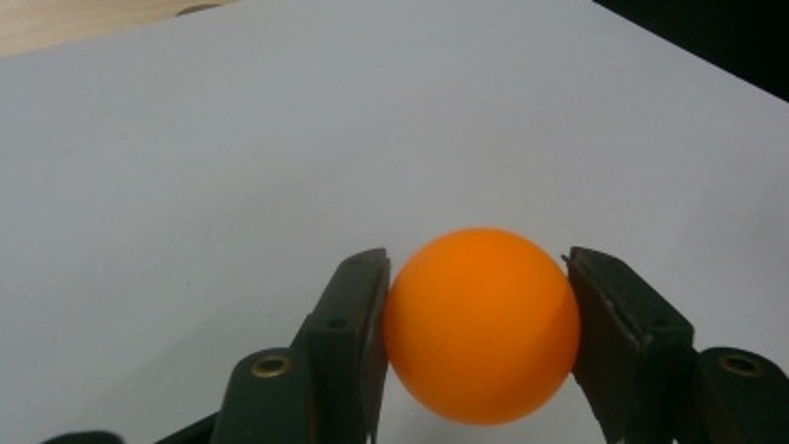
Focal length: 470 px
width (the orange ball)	3.6 centimeters
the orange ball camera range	7.3 centimeters
